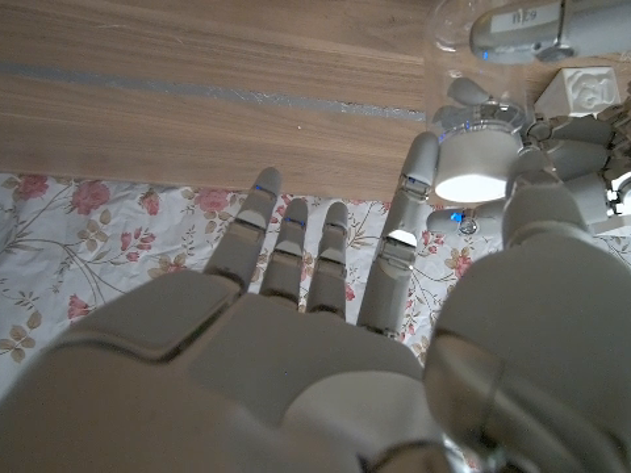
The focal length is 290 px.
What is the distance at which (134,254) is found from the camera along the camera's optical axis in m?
0.57

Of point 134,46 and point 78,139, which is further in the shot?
point 78,139

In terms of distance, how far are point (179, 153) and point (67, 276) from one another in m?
0.28

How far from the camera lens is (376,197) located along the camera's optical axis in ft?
1.97

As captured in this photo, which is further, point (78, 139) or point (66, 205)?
point (66, 205)

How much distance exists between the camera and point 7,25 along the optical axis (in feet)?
1.01

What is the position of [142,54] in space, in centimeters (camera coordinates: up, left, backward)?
(16.5, 16.6, -32.1)

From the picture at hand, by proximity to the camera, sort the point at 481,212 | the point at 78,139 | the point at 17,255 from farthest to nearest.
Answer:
the point at 17,255
the point at 78,139
the point at 481,212

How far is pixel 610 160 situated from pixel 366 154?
34.2 cm

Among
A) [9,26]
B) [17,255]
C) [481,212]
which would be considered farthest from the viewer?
[17,255]

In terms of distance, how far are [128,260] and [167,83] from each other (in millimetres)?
336

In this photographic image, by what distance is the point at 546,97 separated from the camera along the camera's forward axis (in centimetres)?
30.3

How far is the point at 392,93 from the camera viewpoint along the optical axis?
33.7 centimetres

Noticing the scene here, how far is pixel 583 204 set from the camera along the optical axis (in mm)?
129

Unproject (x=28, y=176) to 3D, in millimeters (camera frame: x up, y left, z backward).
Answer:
(93, 484, -582)

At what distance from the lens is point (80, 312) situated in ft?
1.77

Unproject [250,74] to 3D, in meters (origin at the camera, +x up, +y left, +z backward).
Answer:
(0.159, 0.066, -0.331)

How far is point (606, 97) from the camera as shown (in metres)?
0.27

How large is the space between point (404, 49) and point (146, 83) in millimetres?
280

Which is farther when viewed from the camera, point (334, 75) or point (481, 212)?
point (334, 75)

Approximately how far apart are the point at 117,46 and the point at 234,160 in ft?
0.65

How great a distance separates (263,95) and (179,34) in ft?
0.30

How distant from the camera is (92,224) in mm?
576
